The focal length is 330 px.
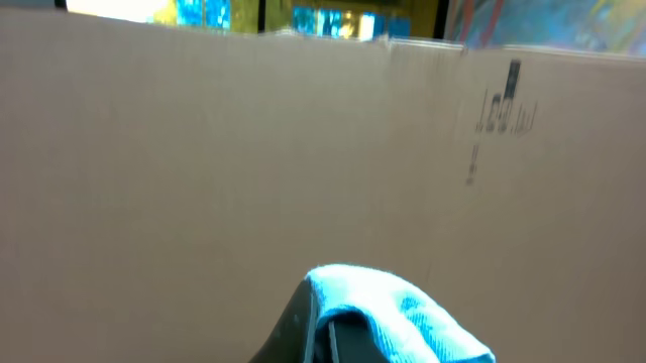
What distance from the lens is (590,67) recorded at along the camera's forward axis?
57.6 centimetres

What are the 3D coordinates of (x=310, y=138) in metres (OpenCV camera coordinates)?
(-0.023, -0.071, 0.532)

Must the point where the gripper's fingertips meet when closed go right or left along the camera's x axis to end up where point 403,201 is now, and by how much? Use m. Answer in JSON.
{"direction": "right", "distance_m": 0.145}

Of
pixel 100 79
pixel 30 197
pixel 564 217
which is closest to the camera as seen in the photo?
pixel 100 79

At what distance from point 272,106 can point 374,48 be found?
18.1 centimetres

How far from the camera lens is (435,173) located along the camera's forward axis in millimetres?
595

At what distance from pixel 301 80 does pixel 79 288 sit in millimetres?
526

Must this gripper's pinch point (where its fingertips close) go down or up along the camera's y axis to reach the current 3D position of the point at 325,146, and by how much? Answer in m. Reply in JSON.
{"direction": "up", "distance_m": 0.092}

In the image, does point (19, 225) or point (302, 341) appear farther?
point (19, 225)

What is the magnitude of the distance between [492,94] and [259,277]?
0.53m

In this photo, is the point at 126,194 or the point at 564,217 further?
the point at 564,217

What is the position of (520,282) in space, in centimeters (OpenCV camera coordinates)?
(42.4, 21.8, 70.4)

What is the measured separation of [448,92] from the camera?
0.55 meters

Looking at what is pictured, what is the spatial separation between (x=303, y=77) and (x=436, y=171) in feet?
0.95

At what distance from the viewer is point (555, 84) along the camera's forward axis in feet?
1.89

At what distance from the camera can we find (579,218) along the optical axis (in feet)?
2.21

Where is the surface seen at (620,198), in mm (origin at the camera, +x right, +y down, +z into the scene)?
(611, 33, 670)

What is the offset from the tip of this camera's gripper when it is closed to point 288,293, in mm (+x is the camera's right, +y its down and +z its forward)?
(-68, 181, 532)

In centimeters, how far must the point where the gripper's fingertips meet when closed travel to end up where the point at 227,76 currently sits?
45.8

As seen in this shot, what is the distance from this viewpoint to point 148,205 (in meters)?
0.53

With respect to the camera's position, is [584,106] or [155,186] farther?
[584,106]

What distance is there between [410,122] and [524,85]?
0.712ft

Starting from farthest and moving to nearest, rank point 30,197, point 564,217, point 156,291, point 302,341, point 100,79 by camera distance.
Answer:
1. point 564,217
2. point 156,291
3. point 30,197
4. point 100,79
5. point 302,341

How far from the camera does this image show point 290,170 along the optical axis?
1.791 feet

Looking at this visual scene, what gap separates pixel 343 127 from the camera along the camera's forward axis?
535 millimetres

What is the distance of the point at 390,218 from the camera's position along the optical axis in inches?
23.86

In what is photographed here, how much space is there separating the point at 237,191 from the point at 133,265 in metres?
0.23
